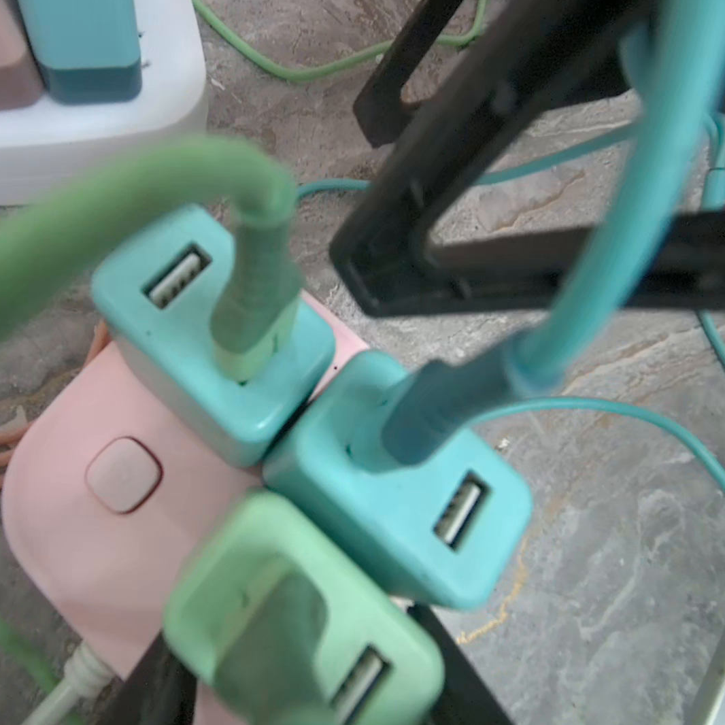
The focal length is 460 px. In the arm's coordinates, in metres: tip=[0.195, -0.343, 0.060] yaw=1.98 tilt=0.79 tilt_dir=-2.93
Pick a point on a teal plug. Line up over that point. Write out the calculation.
Teal plug: pixel (427, 522)
Going straight down, the gripper lands at: (296, 631)
Offset right in the image ≈ 0.016 m
Offset up in the image ≈ 0.020 m
Image right, in the arm's axes = (cos(yaw), sin(yaw)) = (cos(1.98), sin(1.98)) = (-0.398, 0.917)
Image up, in the arm's axes = (-sin(yaw), cos(yaw)) = (-0.917, -0.398)
Move = offset right · image right + offset up · image up = 0.016 · (-0.398, 0.917) + 0.020 · (-0.917, -0.398) = (-0.025, 0.007) m
Goal = tip + move = (0.195, -0.343) + (-0.025, 0.007) = (0.170, -0.336) m
Length of the move = √((-0.025)² + 0.007²) = 0.026 m
Lined up before the move (within 0.02 m)? 0.026 ≥ 0.02, so no
